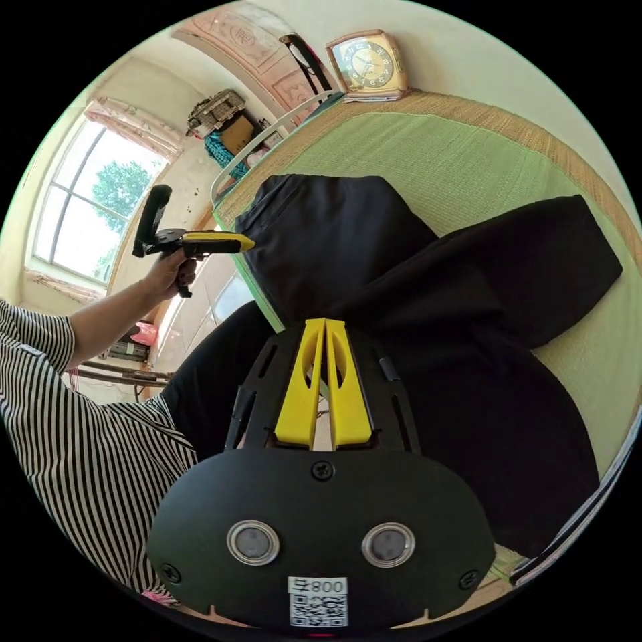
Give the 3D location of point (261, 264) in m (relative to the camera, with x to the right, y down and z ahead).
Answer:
(-0.112, -0.114, 0.318)

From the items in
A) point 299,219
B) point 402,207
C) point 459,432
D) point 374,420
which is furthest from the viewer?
point 299,219

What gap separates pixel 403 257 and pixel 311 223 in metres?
0.171

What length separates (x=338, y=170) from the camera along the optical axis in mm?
333

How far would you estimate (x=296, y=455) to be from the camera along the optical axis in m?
0.048

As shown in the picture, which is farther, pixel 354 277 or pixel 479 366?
pixel 354 277

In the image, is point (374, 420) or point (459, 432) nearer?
point (374, 420)

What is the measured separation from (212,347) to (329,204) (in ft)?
1.024

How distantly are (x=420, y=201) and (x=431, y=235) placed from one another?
3.36 inches

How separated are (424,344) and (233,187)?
2.813 feet

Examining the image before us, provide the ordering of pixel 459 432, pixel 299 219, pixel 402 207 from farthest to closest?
1. pixel 299 219
2. pixel 402 207
3. pixel 459 432

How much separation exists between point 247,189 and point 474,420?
808 millimetres

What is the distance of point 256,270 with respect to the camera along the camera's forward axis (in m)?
0.322

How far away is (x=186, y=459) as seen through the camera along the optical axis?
7.19 inches

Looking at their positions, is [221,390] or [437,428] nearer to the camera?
[437,428]

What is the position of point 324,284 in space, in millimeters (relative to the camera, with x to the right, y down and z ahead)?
(2, -58, 250)

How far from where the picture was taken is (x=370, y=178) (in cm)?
24.6

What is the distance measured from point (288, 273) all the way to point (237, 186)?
2.033 ft

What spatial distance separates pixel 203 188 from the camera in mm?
1834

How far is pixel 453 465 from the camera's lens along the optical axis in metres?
0.141

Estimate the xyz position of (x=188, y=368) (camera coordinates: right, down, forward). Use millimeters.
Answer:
(-225, 67, 262)

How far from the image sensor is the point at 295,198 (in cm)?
32.8

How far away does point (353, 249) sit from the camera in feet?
0.795
